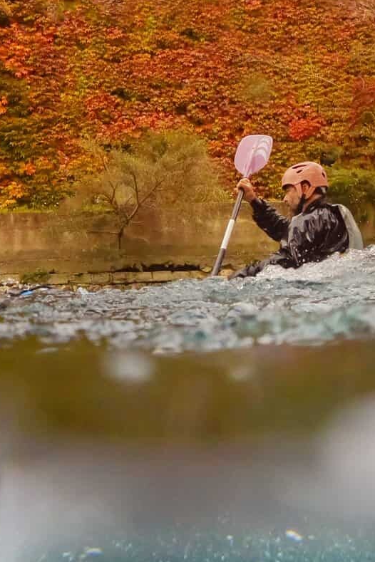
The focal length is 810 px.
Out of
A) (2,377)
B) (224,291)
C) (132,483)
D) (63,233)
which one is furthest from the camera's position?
(63,233)

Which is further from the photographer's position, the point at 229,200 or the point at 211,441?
the point at 229,200

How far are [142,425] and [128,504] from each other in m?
0.46

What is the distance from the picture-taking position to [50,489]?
2.13m

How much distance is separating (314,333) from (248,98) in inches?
376

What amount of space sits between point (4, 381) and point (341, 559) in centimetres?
154

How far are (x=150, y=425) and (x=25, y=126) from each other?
10382 millimetres

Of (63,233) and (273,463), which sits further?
(63,233)

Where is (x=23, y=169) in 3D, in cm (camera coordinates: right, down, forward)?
(-246, -168, 1211)

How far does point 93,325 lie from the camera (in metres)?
4.41

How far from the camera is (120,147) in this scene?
11942mm

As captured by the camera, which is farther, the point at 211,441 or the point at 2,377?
the point at 2,377

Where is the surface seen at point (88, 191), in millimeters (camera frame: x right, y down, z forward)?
(-1253, -1133, 10265)

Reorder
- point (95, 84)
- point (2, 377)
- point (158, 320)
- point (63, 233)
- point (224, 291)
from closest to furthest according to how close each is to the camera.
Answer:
point (2, 377) → point (158, 320) → point (224, 291) → point (63, 233) → point (95, 84)

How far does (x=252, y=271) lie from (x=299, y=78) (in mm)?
6842

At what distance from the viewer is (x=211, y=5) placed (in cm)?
1300

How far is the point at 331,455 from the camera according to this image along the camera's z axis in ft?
7.44

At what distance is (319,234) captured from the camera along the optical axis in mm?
6694

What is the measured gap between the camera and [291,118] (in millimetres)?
12843

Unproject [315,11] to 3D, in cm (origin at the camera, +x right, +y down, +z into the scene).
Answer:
(214, -453, 1328)

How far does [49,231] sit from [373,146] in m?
5.41

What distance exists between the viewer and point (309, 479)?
2.16 m

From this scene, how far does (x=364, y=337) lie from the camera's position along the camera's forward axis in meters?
3.48
